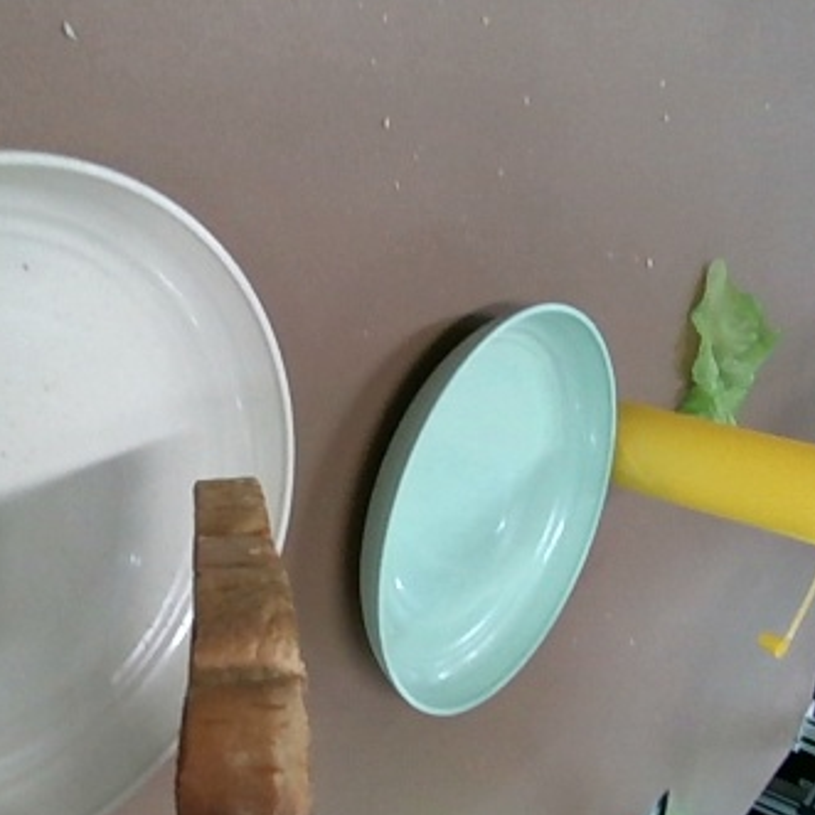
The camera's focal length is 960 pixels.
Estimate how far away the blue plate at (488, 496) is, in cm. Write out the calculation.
Real span ≈ 19.7 cm
Opposite edges: (418, 709), (552, 307)
Span in pixels = sqrt((552 - 418)^2 + (709 - 307)^2) = 424 px
Distance from the camera = focal length * real span / span in pixels = 960 * 19.7 / 424 = 44.6 cm
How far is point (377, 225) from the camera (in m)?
0.36
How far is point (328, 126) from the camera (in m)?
0.33
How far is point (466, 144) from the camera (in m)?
0.39
